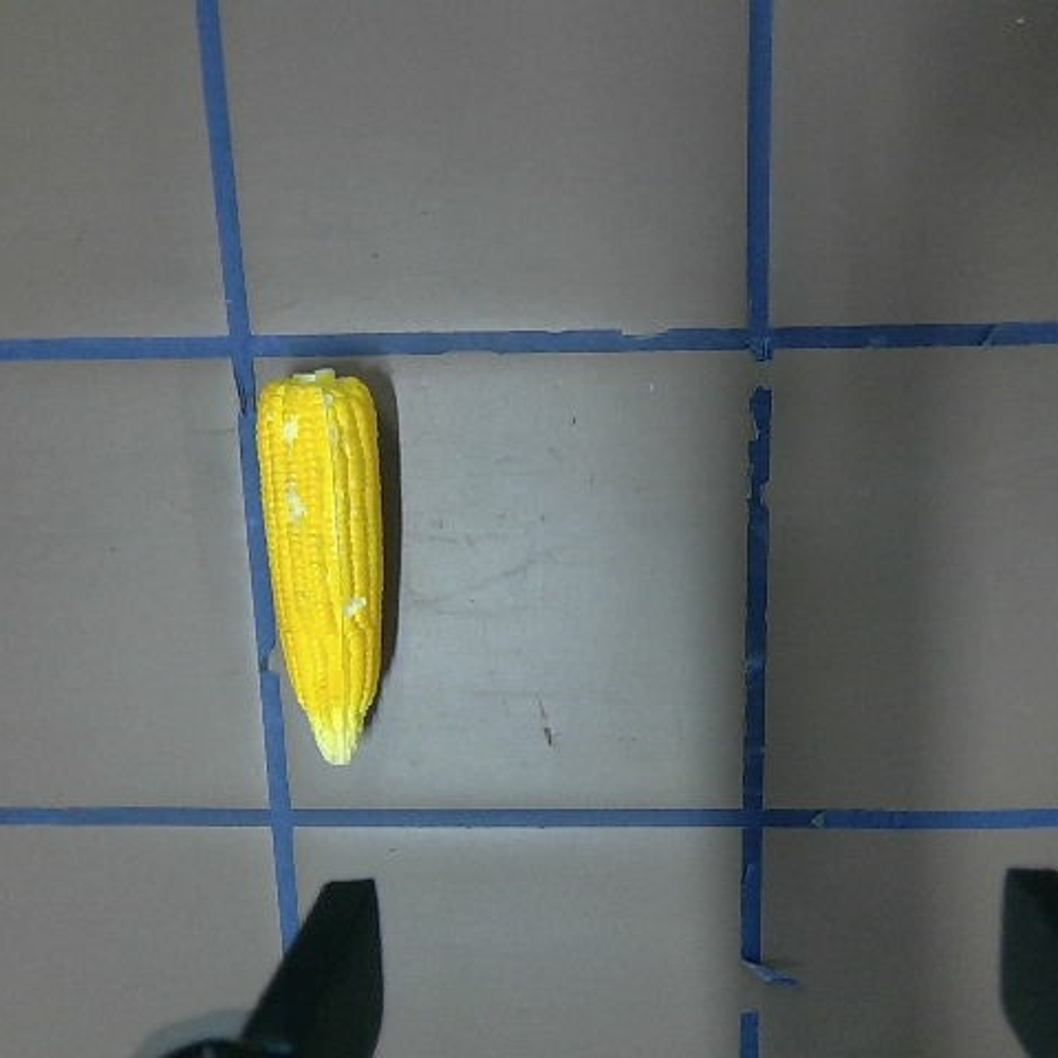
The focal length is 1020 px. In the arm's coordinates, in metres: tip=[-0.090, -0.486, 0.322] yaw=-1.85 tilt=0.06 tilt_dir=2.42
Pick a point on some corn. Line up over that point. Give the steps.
Corn: at (320, 479)
Spot straight below the gripper: (652, 535)
Offset right in the image: about -0.142 m
Offset up in the image: about 0.035 m
Image right, in the arm's axes = (cos(yaw), sin(yaw)) = (cos(-1.85), sin(-1.85)) = (-0.276, -0.961)
Image up, in the arm's axes = (-sin(yaw), cos(yaw)) = (0.961, -0.276)
Move = offset right * image right + offset up * image up = -0.142 * (-0.276, -0.961) + 0.035 * (0.961, -0.276) = (0.073, 0.127) m
Goal = tip + move = (-0.090, -0.486) + (0.073, 0.127) = (-0.017, -0.359) m
Length of the move = sqrt(0.073^2 + 0.127^2) = 0.146 m
Already lined up (within 0.02 m)? 0.146 >= 0.02, so no
